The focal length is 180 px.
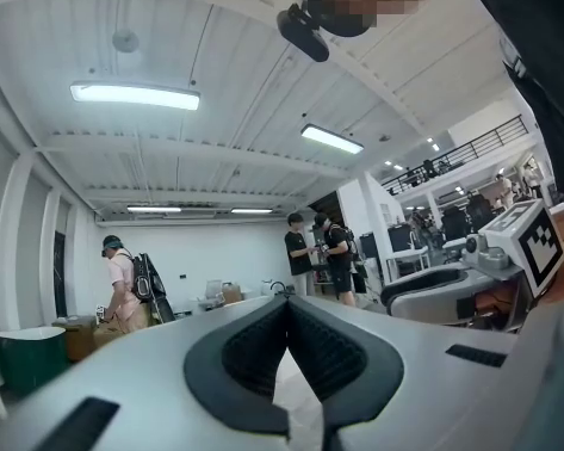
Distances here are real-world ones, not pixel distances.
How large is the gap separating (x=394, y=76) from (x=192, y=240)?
18.296 ft

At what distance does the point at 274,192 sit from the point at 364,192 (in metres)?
2.40

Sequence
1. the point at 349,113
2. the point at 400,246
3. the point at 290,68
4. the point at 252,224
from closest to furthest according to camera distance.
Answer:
the point at 290,68, the point at 349,113, the point at 400,246, the point at 252,224

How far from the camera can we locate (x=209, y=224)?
5093 millimetres

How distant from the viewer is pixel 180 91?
1217 mm

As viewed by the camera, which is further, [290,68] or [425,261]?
[425,261]

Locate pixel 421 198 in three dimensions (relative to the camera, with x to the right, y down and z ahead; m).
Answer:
(7.323, -1.305, 7.940)

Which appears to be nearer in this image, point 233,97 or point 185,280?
point 233,97

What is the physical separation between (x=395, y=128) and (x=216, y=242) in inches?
205.00

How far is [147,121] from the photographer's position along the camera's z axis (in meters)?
1.76

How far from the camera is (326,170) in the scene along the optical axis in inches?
152.37

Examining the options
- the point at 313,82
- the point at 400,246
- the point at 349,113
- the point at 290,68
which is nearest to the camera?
the point at 290,68

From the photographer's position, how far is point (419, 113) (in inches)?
91.06

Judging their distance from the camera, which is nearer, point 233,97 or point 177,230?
point 233,97

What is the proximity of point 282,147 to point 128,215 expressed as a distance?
440.0 centimetres

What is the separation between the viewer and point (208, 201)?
414.6 centimetres

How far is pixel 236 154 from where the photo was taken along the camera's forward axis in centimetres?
275.4

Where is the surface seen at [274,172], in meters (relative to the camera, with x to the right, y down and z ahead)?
(-0.160, -1.169, 3.839)

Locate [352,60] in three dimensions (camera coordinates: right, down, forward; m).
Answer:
(0.723, -1.689, 1.341)

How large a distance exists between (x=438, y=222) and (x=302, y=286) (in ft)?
27.72

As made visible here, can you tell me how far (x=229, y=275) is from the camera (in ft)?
16.66

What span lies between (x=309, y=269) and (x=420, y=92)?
3.29 metres

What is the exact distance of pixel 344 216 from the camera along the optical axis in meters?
4.65
